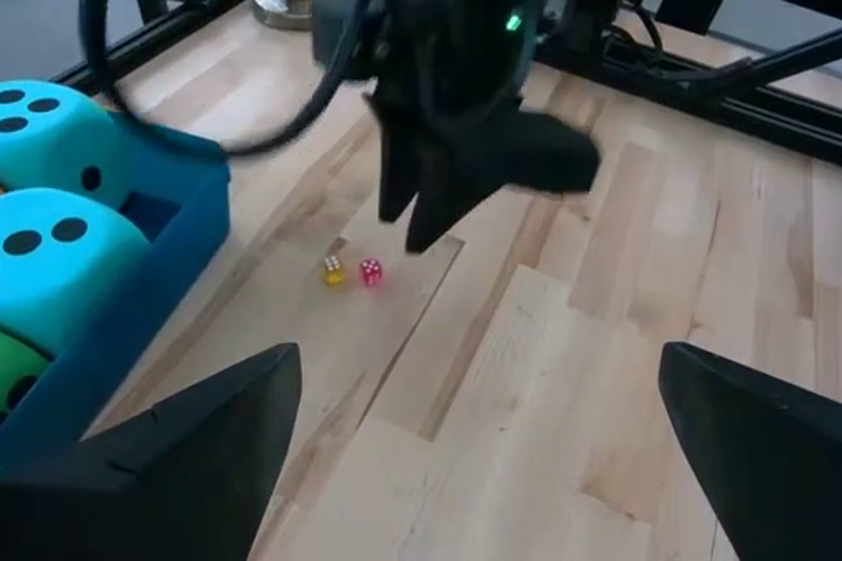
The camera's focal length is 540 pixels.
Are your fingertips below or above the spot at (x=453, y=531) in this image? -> The fingertips appear above the spot at (x=453, y=531) in the image.
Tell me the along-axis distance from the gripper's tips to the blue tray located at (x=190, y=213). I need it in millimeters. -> Looks like 224 mm.
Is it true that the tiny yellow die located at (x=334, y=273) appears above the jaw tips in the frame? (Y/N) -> Y.
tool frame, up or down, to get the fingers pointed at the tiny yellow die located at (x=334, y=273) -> Move the gripper down.
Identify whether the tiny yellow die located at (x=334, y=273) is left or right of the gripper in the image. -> Left, that's it.
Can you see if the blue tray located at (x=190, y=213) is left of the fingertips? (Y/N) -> Y.
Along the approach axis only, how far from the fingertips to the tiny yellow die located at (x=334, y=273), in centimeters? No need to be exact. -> Approximately 26 cm.
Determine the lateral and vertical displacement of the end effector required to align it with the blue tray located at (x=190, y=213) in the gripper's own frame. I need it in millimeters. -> You'd move 162 mm left and 25 mm down.
